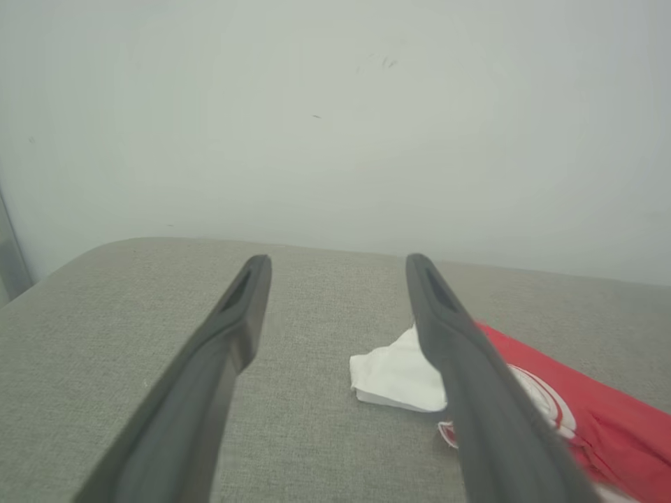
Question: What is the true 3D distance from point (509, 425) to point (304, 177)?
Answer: I'd say 573 millimetres.

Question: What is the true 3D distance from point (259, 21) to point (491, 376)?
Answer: I'd say 584 millimetres.

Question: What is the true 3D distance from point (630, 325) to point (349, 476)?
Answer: I'd say 365 millimetres.

